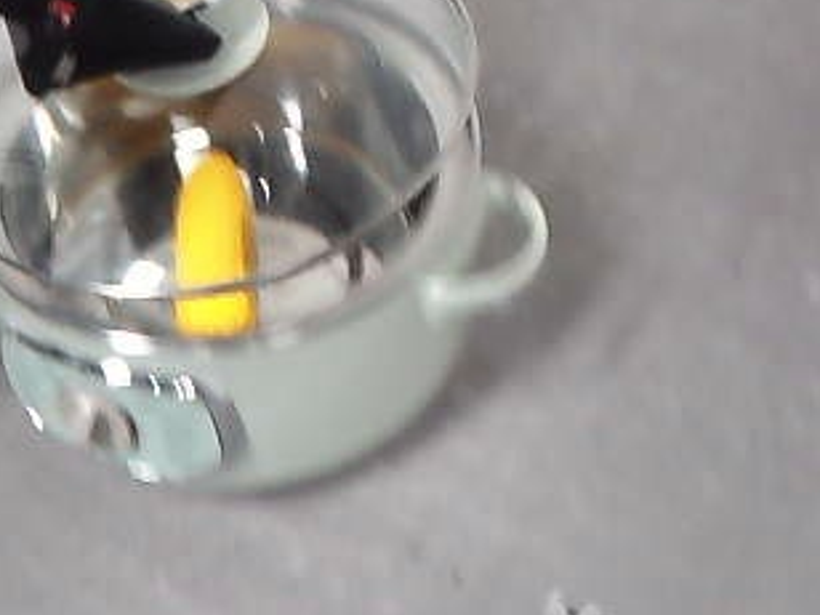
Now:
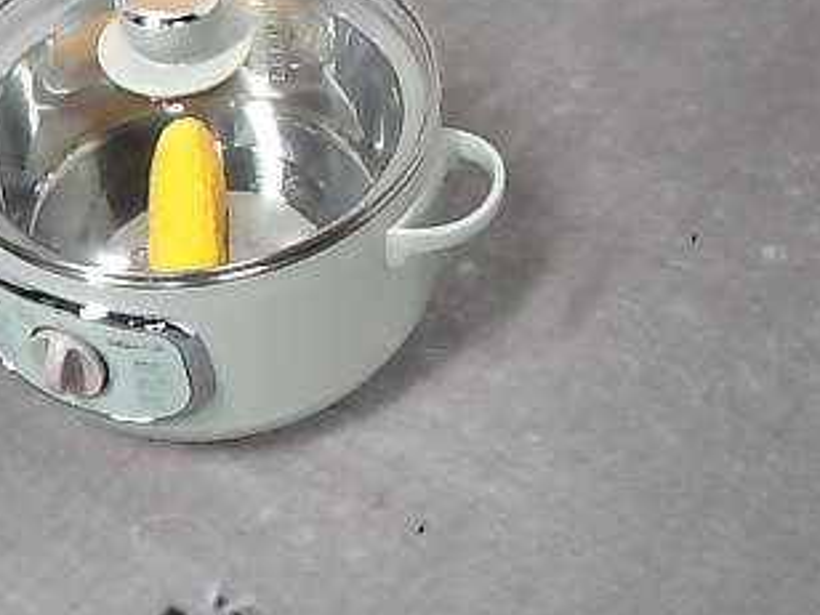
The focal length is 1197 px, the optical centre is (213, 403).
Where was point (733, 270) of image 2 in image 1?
[778, 305]
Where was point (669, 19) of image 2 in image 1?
[710, 33]
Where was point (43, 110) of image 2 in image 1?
[61, 143]
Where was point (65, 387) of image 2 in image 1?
[93, 444]
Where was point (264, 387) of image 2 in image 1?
[296, 442]
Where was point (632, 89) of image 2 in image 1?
[671, 108]
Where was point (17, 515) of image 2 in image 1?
[43, 564]
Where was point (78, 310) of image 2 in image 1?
[104, 373]
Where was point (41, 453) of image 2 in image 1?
[67, 499]
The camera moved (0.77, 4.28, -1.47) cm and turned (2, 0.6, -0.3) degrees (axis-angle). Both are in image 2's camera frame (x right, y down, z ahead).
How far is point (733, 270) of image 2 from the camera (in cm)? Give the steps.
Match in image 1: (778, 305)
Lens distortion: small
Without the rotation = (778, 305) rotated by (-2, -0.6, 0.3) degrees = (762, 350)
Shift in y = 350 − 270 = 80 px
Pixels from centre = 350 − 403 = -53 px
Depth = (focal length × move down − pixels from centre × move ahead) / shift = (1197 × 4.28 − (-53) × (-1.47)) / 80 = (5123.16 − 77.91) / 80 = 5045.25 / 80 = 63.1 cm
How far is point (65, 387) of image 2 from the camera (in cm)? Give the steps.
Match in image 1: (93, 444)
Lens distortion: small
Without the rotation = (93, 444) rotated by (-2, -0.6, 0.3) degrees = (80, 485)
Shift in y = 485 − 387 = 98 px
Pixels from centre = 485 − 403 = 82 px
Depth = (focal length × move down − pixels from centre × move ahead) / shift = (1197 × 4.28 − 82 × (-1.47)) / 98 = (5123.16 − (-120.54)) / 98 = 5243.7 / 98 = 53.5 cm
